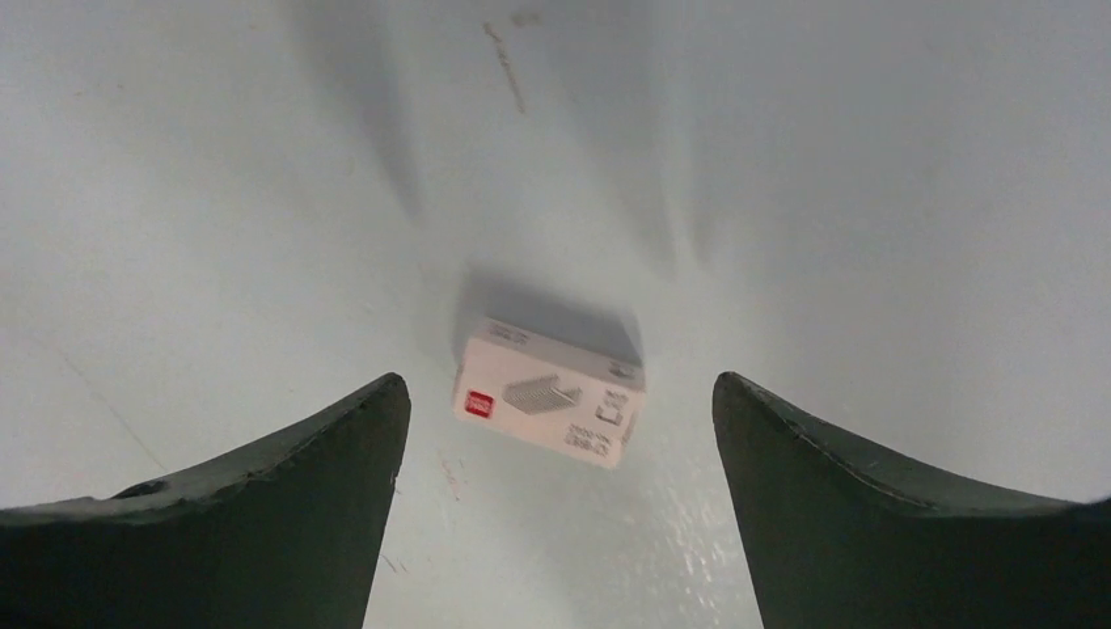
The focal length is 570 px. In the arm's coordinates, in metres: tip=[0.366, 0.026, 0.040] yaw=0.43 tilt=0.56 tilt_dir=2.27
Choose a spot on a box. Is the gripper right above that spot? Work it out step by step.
Box: at (541, 389)
Where the gripper would land: (576, 333)
Gap right in the picture ≈ -0.009 m
Gap up in the picture ≈ -0.011 m
Picture right, in the arm's axes = (cos(yaw), sin(yaw)) = (cos(0.43), sin(0.43)) = (0.909, 0.417)
Picture up, in the arm's axes = (-sin(yaw), cos(yaw)) = (-0.417, 0.909)
Move = gap right × picture right + gap up × picture up = -0.009 × (0.909, 0.417) + (-0.011) × (-0.417, 0.909) = (-0.004, -0.014) m
Goal = tip + move = (0.366, 0.026) + (-0.004, -0.014) = (0.362, 0.012) m
Length of the move = √((-0.004)² + (-0.014)²) = 0.015 m
Lined up (within 0.02 m)? 0.015 < 0.02, so yes
